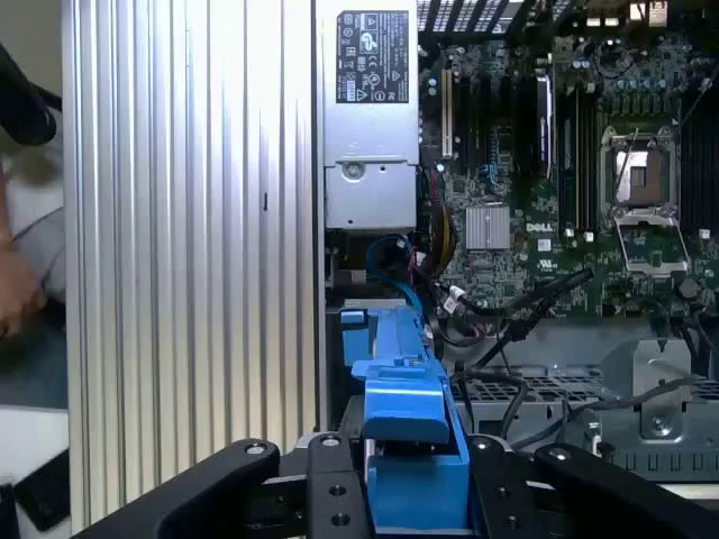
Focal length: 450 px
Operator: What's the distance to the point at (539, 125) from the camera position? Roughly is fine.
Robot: It's 0.37 m away.
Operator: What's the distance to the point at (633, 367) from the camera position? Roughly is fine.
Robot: It's 0.37 m away.
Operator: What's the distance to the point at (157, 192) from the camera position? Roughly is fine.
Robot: It's 0.47 m away.
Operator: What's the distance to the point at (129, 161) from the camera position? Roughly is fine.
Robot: It's 0.47 m away.
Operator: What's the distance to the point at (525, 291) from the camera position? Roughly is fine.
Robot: It's 0.45 m away.
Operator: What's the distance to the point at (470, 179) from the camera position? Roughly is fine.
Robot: It's 0.45 m away.
